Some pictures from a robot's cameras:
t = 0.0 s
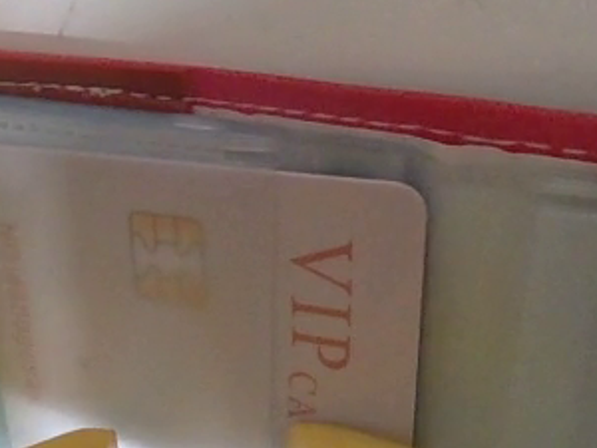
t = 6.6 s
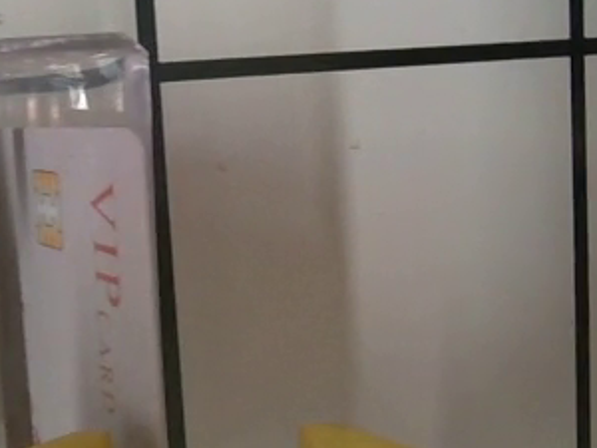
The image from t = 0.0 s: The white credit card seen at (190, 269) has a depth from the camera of 9 cm.
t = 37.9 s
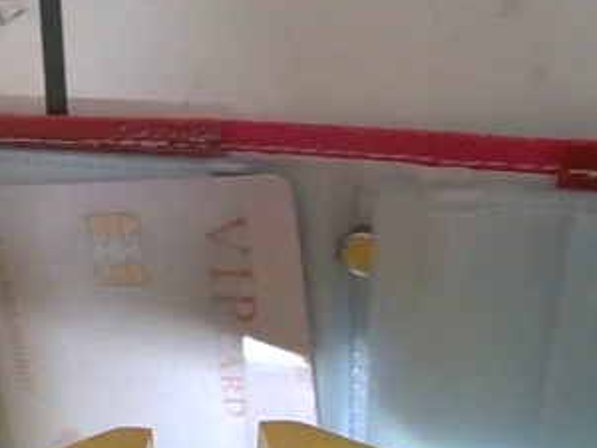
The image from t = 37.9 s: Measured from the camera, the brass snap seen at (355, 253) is 10 cm away.
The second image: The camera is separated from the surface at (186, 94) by 16 cm.
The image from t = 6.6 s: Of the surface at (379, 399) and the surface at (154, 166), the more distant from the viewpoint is the surface at (379, 399).
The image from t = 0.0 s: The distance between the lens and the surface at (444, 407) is 8 cm.
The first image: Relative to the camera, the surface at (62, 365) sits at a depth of 10 cm.
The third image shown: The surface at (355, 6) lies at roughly 10 cm from the camera.
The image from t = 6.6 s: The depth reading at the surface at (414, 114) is 18 cm.
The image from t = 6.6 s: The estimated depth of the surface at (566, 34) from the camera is 19 cm.
